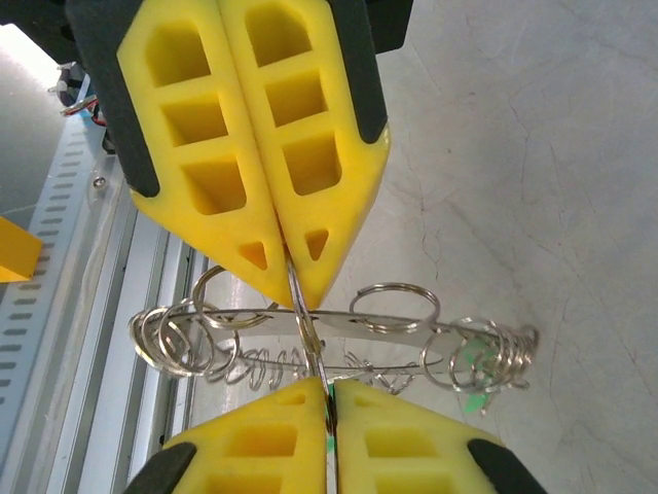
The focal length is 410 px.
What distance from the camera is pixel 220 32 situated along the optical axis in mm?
72

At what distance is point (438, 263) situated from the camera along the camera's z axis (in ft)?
0.856

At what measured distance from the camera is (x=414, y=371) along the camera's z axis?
0.225 metres

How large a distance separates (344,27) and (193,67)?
30 millimetres

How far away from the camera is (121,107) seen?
0.241 ft

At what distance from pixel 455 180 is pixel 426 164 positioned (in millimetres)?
25

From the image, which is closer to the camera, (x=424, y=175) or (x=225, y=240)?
(x=225, y=240)

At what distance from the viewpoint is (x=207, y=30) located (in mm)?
72

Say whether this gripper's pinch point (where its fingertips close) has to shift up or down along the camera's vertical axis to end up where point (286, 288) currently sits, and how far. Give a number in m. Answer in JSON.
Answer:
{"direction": "up", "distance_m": 0.027}

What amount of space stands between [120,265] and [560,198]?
311 millimetres

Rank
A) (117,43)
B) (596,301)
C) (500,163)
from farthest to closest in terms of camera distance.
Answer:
(500,163) > (596,301) > (117,43)

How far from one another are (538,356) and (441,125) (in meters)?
0.178

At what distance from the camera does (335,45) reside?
0.073 m

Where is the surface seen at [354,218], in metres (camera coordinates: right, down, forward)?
(0.006, -0.006, 0.080)

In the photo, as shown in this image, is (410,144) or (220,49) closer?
(220,49)

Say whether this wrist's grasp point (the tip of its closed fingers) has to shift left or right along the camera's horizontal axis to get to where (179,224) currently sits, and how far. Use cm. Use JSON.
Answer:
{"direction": "left", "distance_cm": 2.9}

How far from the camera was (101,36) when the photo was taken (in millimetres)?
71

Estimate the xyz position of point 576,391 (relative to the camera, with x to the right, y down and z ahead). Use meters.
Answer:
(0.138, 0.078, 0.219)

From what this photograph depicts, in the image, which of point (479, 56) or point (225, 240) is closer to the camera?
point (225, 240)

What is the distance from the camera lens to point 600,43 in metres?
0.326

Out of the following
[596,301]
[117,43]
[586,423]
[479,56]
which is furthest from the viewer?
[479,56]

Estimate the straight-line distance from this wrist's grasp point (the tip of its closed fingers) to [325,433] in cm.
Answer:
2.4

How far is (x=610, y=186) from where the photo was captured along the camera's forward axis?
0.270 m

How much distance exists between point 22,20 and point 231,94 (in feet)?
0.193

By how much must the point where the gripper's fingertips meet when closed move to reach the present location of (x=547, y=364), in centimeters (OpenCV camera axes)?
(12.5, 3.1, 13.4)

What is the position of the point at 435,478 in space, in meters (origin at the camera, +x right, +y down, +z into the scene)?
(0.016, 0.033, 0.058)

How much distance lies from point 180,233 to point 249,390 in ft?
0.608
